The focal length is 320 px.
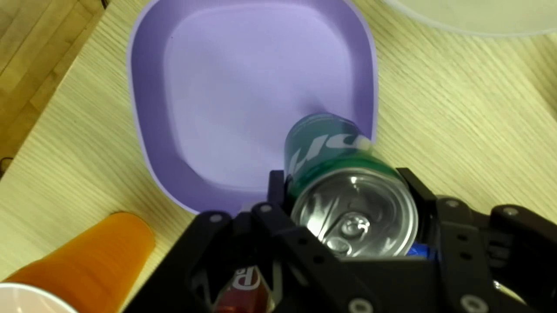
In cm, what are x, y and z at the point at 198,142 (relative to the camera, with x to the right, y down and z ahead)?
(-7.2, -1.2, 27.9)

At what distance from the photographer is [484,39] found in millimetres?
231

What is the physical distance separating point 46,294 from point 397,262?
20.8cm

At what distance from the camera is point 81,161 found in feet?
0.981

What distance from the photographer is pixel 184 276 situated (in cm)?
8.9

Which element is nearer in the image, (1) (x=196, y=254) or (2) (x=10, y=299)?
(1) (x=196, y=254)

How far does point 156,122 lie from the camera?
269 mm

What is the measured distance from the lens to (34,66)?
1060 millimetres

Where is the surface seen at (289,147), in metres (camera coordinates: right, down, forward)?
(0.005, -0.005, 0.192)

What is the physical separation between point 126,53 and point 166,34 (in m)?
0.033

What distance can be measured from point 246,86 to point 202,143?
2.51 inches

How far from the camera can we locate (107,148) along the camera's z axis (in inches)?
11.47

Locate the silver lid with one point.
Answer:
(354, 213)

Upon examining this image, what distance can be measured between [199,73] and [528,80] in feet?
0.822

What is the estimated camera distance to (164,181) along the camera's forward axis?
268 millimetres

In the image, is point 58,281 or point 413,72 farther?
point 413,72

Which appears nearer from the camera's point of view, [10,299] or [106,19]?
[10,299]

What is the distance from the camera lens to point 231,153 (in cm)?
27.9
